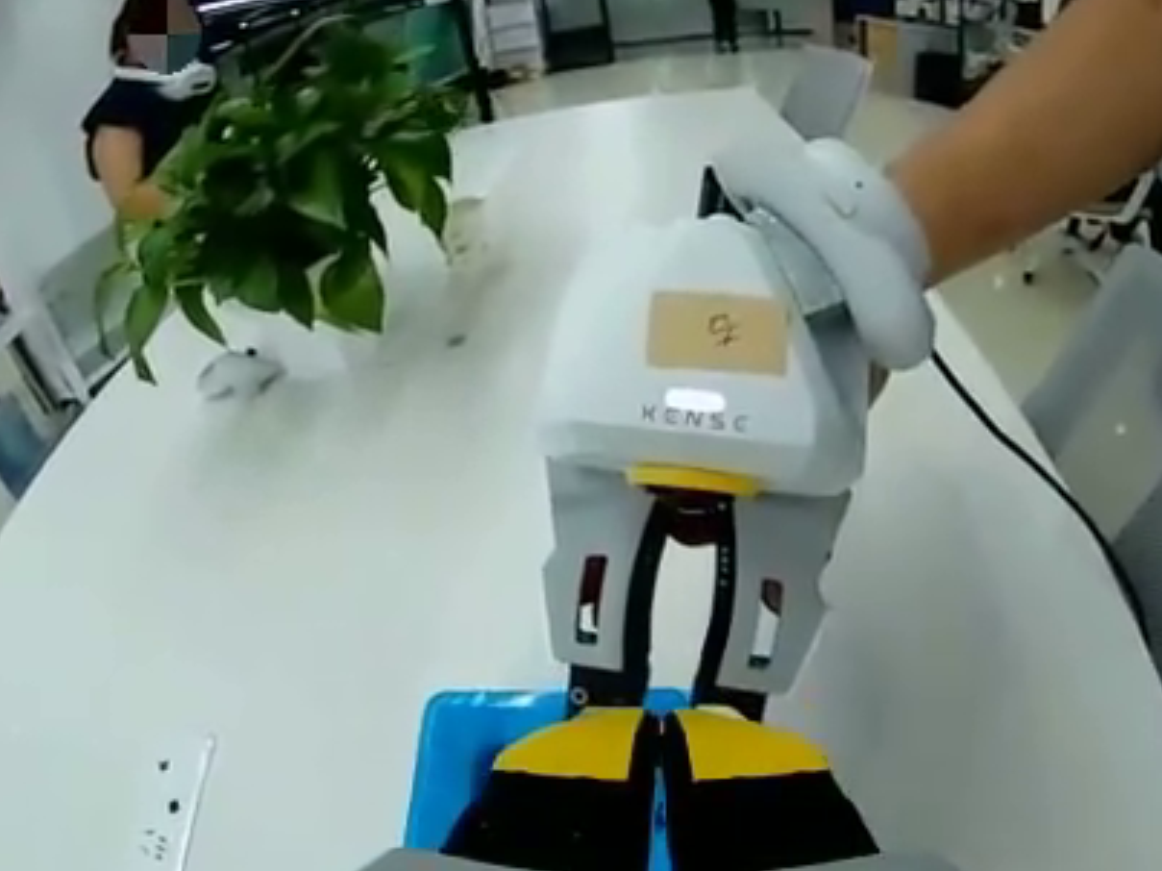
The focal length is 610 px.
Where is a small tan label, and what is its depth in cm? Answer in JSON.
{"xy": [696, 330], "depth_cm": 10.9}
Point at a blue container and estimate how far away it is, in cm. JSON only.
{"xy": [465, 728], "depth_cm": 25.3}
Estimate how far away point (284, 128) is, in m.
0.402
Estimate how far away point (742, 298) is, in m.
0.110
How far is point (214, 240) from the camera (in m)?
0.389
